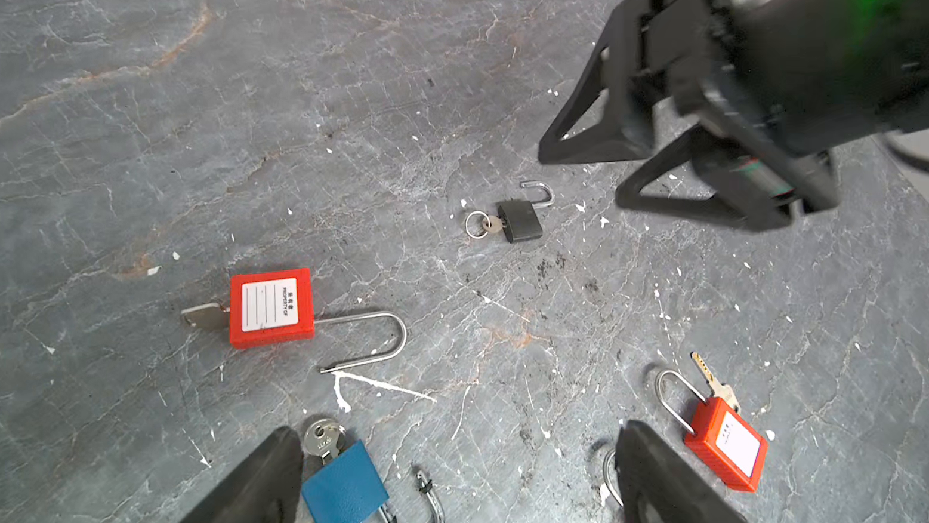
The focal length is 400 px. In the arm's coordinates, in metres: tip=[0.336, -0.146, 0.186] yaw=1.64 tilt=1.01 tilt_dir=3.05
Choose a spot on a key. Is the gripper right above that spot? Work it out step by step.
Key: at (323, 439)
Spot straight below the gripper: (385, 466)
Error right in the picture ≈ -0.038 m
Error up in the picture ≈ 0.013 m
Picture right, in the arm's axes = (cos(yaw), sin(yaw)) = (cos(1.64), sin(1.64)) = (-0.069, 0.998)
Picture up, in the arm's axes = (-sin(yaw), cos(yaw)) = (-0.998, -0.069)
Move = error right * picture right + error up * picture up = -0.038 * (-0.069, 0.998) + 0.013 * (-0.998, -0.069) = (-0.010, -0.039) m
New position = tip + move = (0.336, -0.146) + (-0.010, -0.039) = (0.326, -0.185) m
Distance to move = sqrt((-0.010)^2 + (-0.039)^2) = 0.040 m
Lined up (within 0.02 m)? 0.040 >= 0.02, so no
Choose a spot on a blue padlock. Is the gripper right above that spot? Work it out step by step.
Blue padlock: at (344, 495)
Spot straight below the gripper: (385, 466)
Error right in the picture ≈ -0.023 m
Error up in the picture ≈ -0.013 m
Picture right, in the arm's axes = (cos(yaw), sin(yaw)) = (cos(1.64), sin(1.64)) = (-0.069, 0.998)
Picture up, in the arm's axes = (-sin(yaw), cos(yaw)) = (-0.998, -0.069)
Move = error right * picture right + error up * picture up = -0.023 * (-0.069, 0.998) + (-0.013) * (-0.998, -0.069) = (0.015, -0.022) m
New position = tip + move = (0.336, -0.146) + (0.015, -0.022) = (0.351, -0.168) m
Distance to move = sqrt(0.015^2 + (-0.022)^2) = 0.027 m
Lined up (within 0.02 m)? 0.027 >= 0.02, so no
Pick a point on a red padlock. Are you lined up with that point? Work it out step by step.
Red padlock: at (271, 307)
Spot straight below the gripper: (385, 466)
Error right in the picture ≈ -0.077 m
Error up in the picture ≈ 0.077 m
Picture right, in the arm's axes = (cos(yaw), sin(yaw)) = (cos(1.64), sin(1.64)) = (-0.069, 0.998)
Picture up, in the arm's axes = (-sin(yaw), cos(yaw)) = (-0.998, -0.069)
Move = error right * picture right + error up * picture up = -0.077 * (-0.069, 0.998) + 0.077 * (-0.998, -0.069) = (-0.072, -0.082) m
New position = tip + move = (0.336, -0.146) + (-0.072, -0.082) = (0.264, -0.228) m
Distance to move = sqrt((-0.072)^2 + (-0.082)^2) = 0.109 m
Lined up (within 0.02 m)? 0.109 >= 0.02, so no
